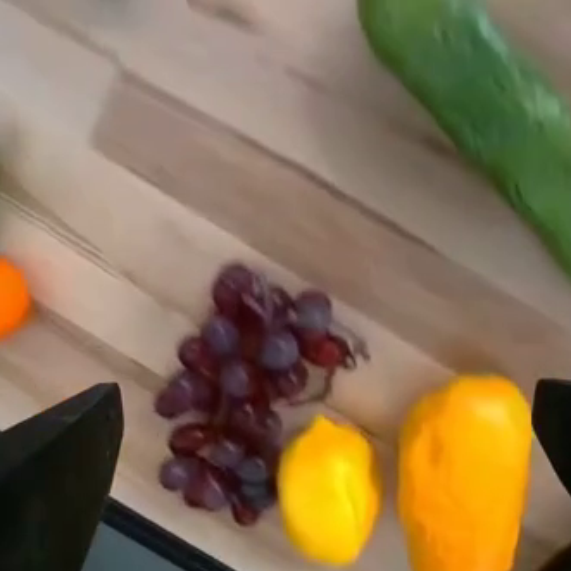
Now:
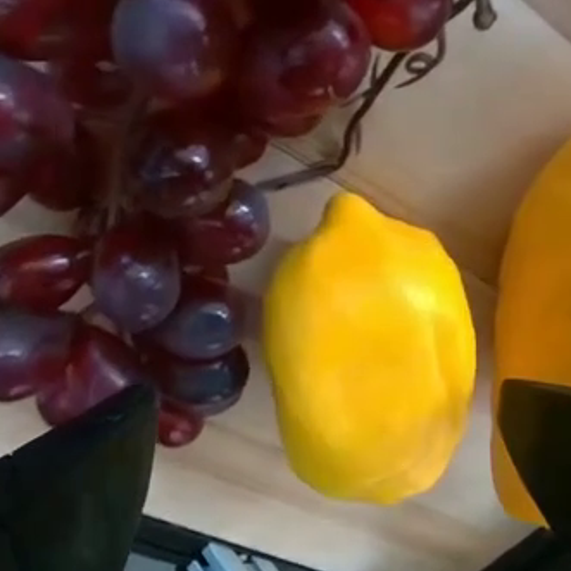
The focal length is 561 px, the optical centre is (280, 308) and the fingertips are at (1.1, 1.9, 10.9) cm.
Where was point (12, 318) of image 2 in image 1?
[179, 457]
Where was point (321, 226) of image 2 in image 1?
[305, 429]
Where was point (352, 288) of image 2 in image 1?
[313, 458]
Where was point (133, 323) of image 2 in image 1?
[225, 464]
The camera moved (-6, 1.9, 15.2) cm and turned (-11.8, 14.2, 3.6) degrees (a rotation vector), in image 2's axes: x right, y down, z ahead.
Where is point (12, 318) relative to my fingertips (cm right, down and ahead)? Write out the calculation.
In image 1: (179, 457)
Lens distortion: small
Without the rotation = (179, 457) rotated by (11.8, -14.2, -3.6) degrees = (38, 355)
Parallax in y = 355 - 318 = 37 px
Pixels from centre = 355 - 308 = 47 px
Depth = (focal length * move down - pixels from centre * move ahead) / parallax = (561 * 1.9 - 47 * 15.2) / 37 = (1065.9 - 714.4) / 37 = 351.5 / 37 = 9.5 cm
Right of the camera = (x - centre x) * depth / focal length = (12 - 280) * 9.5 / 561 = -4.5 cm
Down from the camera = (y - centre y) * depth / focal length = (318 - 308) * 9.5 / 561 = 0.2 cm
From the fingertips = (right, down, depth) - fingertips = (-4.5, 0.2, 9.5) - (1.1, 1.9, 10.9) = (-5.6, -1.7, -1.4) cm
Between the fingers? no
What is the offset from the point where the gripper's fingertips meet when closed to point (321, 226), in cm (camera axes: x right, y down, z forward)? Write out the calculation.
In image 1: (305, 429)
Lens distortion: small
Without the rotation = (305, 429) rotated by (11.8, -14.2, -3.6) degrees = (169, 315)
Parallax in x = 169 - 321 = -152 px
Pixels from centre = 169 - 280 = -111 px
Depth = (focal length * move right - pixels from centre * move ahead) / parallax = (561 * (-6) - (-111) * 15.2) / (-152) = (-3366 - (-1687.2)) / (-152) = -1678.8 / (-152) = 11.0 cm
Right of the camera = (x - centre x) * depth / focal length = (321 - 280) * 11.0 / 561 = 0.8 cm
Down from the camera = (y - centre y) * depth / focal length = (226 - 308) * 11.0 / 561 = -1.6 cm
From the fingertips = (right, down, depth) - fingertips = (0.8, -1.6, 11.0) - (1.1, 1.9, 10.9) = (-0.3, -3.5, 0.1) cm
Between the fingers? no
